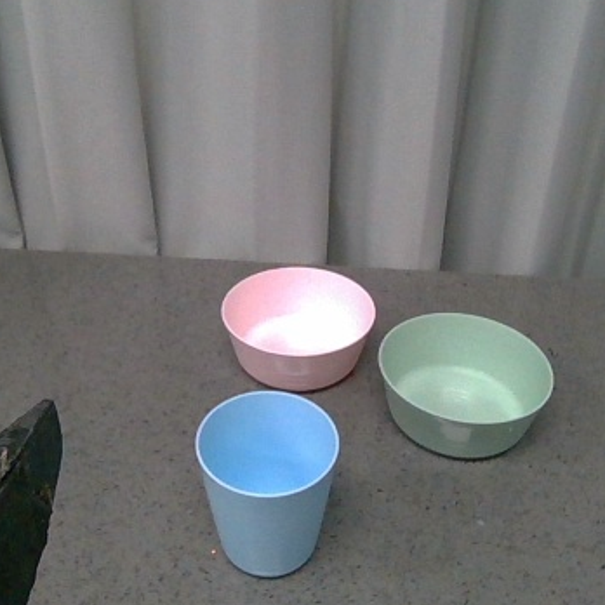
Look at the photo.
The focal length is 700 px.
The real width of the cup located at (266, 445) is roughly 6 centimetres.
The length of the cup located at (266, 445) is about 10 centimetres.
